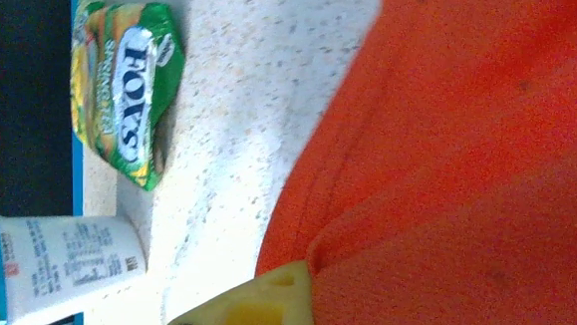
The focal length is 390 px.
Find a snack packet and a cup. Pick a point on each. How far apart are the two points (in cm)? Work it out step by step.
Snack packet: at (122, 109), depth ≈ 28.3 cm
Cup: at (62, 253), depth ≈ 26.0 cm
Gap in the image plane ≈ 10.4 cm
Depth gap = 28.3 - 26.0 = 2.3 cm
Total distance = √(gap in the image plane² + depth gap²) = √(10.4² + 2.3²) = 10.7 cm
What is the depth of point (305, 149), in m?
0.185
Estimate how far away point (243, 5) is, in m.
0.222
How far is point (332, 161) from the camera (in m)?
0.170
